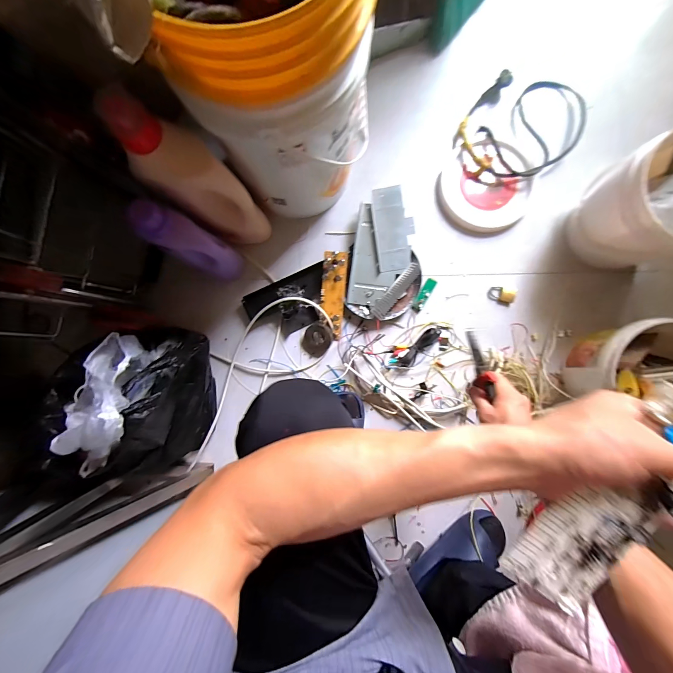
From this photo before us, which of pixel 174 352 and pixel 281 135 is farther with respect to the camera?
pixel 174 352

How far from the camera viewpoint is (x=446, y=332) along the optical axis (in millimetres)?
721

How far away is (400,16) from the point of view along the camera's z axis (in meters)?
0.70

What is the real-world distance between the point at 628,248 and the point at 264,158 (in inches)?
26.73

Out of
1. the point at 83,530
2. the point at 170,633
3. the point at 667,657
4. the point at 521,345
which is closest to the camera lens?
the point at 170,633

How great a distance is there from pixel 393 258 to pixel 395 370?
0.27 metres

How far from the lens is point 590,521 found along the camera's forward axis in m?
0.24

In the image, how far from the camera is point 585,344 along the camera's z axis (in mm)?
660

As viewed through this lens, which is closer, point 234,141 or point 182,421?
point 234,141

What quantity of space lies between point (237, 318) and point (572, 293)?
818 mm

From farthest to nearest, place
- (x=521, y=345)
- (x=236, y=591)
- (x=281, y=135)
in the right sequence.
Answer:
(x=521, y=345), (x=281, y=135), (x=236, y=591)

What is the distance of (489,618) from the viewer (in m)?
0.48

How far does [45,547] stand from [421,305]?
0.78 meters

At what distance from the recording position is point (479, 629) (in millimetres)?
475

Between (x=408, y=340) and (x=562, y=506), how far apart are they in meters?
0.50

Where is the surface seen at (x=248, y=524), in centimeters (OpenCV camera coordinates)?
(-6.1, 13.1, 20.9)

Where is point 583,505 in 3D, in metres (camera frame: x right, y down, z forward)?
(0.197, 0.135, 0.239)

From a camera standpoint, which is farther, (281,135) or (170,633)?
(281,135)

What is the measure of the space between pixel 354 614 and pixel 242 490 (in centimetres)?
26.2

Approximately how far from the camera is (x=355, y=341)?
2.409 feet

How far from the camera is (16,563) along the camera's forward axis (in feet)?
1.33

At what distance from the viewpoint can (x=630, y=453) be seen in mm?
200

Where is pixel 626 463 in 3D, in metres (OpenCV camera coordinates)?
(0.193, 0.085, 0.200)
